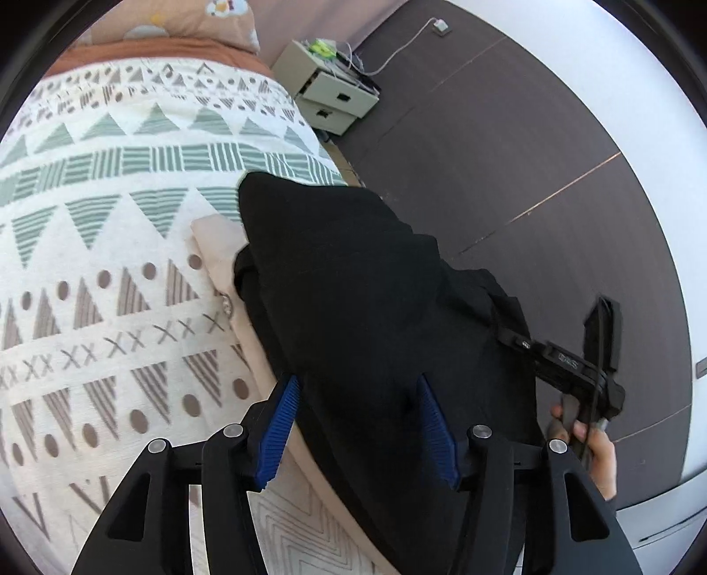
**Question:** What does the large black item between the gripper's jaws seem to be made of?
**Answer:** It seems to be made of soft fabric.

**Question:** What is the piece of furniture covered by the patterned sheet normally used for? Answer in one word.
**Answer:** Sleeping

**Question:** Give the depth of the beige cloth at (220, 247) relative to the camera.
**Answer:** 8.6 inches.

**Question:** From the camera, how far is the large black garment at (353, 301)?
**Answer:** 5.6 inches.

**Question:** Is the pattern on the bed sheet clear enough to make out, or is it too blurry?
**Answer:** Clear enough to make out

